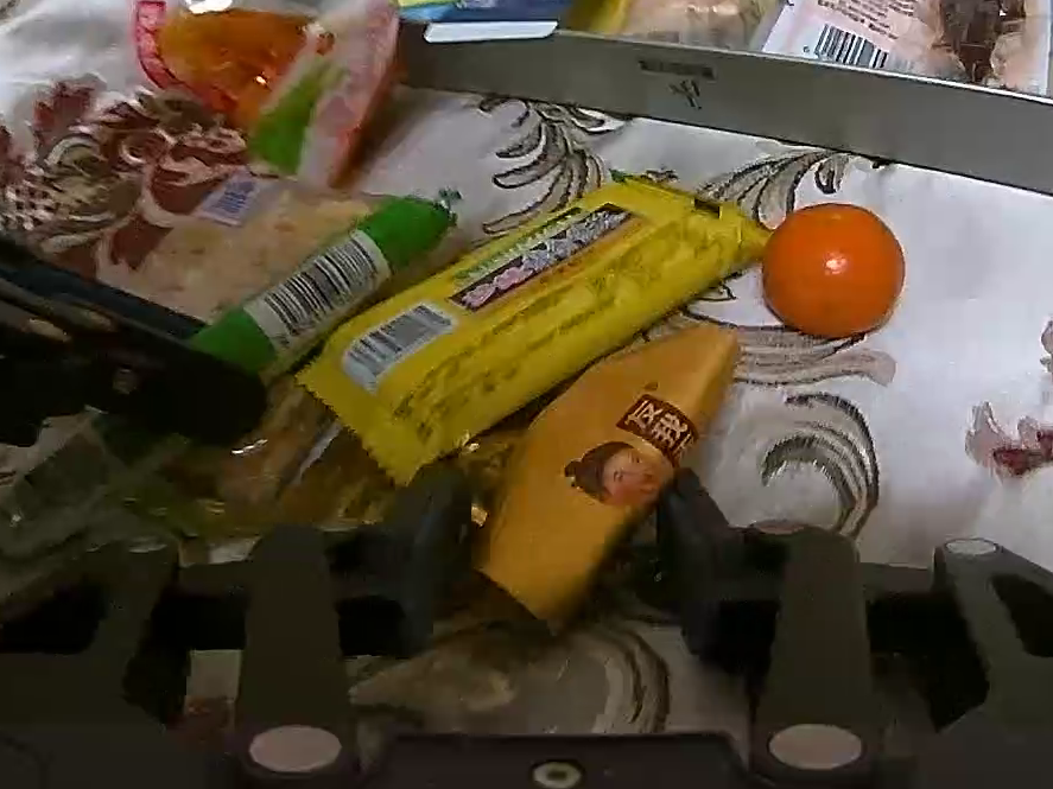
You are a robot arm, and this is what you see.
In this photo, which edge of the gold snack packet at (438, 363) faces toward the orange at (833, 261): right or left?
[1] left
[2] right
Answer: [2]
Working rightmost-first in the camera view, which should be grasped before the other, the gold snack packet at (438, 363) or the orange at (833, 261)?
[1] the gold snack packet
[2] the orange
Answer: [2]
